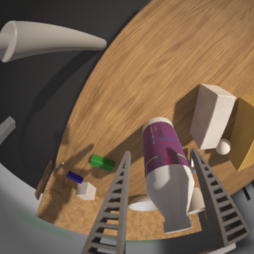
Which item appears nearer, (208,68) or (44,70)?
(208,68)

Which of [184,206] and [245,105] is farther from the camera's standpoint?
[245,105]

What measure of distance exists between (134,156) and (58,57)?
0.998m

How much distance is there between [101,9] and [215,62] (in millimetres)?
906

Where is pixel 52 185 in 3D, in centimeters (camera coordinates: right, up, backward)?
(-30.1, -22.4, -36.9)

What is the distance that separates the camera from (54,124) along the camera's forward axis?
1.157 m

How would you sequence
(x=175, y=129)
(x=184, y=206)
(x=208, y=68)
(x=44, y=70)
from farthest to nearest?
(x=44, y=70)
(x=175, y=129)
(x=208, y=68)
(x=184, y=206)

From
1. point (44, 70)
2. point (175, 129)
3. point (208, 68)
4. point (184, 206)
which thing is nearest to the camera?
point (184, 206)

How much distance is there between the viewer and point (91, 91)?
0.189 m

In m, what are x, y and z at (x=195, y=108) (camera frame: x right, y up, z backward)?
(0.123, 0.034, -0.186)

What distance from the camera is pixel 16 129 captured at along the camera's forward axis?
127.0 cm

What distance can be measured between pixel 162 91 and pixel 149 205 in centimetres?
48.0

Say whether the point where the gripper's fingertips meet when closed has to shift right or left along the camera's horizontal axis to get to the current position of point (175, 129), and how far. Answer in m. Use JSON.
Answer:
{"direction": "right", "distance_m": 0.059}

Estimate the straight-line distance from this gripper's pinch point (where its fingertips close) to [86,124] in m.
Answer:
0.164

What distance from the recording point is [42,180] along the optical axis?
1.266 metres

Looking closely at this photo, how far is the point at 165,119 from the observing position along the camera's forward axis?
0.204 metres

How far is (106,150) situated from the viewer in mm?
266

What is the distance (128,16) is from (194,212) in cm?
117.7

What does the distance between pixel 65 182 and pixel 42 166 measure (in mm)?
1948

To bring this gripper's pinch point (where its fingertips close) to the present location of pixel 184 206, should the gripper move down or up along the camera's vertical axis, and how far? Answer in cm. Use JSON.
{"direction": "down", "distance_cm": 5.4}

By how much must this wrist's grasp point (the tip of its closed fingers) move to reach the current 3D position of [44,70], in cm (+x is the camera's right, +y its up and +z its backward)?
(-80.1, 52.6, -70.4)

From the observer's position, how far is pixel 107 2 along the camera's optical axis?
0.511m

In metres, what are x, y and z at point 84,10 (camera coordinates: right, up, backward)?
(-0.360, 0.851, -0.541)

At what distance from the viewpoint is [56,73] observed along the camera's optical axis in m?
0.843

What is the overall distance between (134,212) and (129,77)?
58.6 cm

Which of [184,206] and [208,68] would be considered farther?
[208,68]

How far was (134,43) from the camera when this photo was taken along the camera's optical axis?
14.1 cm
